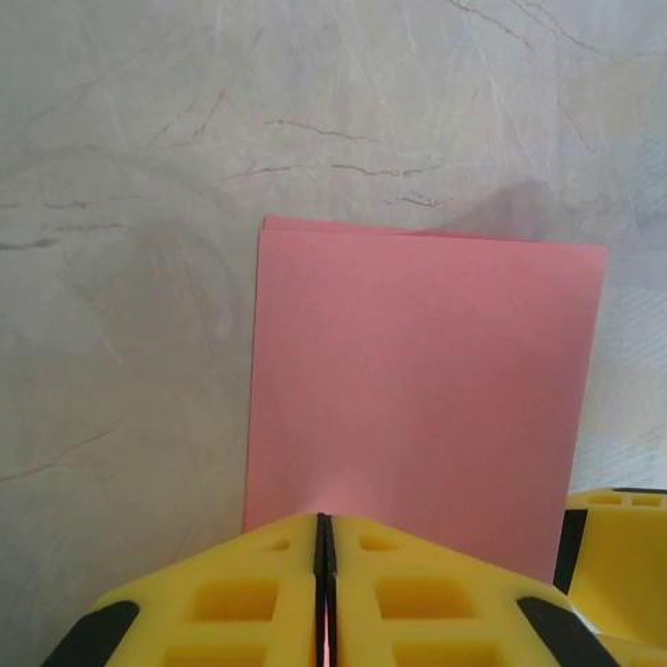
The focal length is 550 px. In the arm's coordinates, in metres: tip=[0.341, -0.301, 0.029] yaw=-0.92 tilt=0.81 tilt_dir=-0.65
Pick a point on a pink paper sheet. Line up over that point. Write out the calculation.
Pink paper sheet: pixel (421, 360)
Going straight down, the gripper lands at: (289, 521)
Gap right in the image ≈ 0.026 m
Gap up in the image ≈ 0.027 m
Image right, in the arm's axes = (cos(yaw), sin(yaw)) = (cos(-0.92), sin(-0.92)) = (0.606, -0.796)
Image up, in the arm's axes = (-sin(yaw), cos(yaw)) = (0.796, 0.606)
Move = gap right × image right + gap up × image up = 0.026 × (0.606, -0.796) + 0.027 × (0.796, 0.606) = (0.037, -0.004) m
Goal = tip + move = (0.341, -0.301) + (0.037, -0.004) = (0.378, -0.305) m
Distance to move = √(0.037² + (-0.004)²) = 0.037 m
Lined up before the move (within 0.02 m)? 0.037 ≥ 0.02, so no
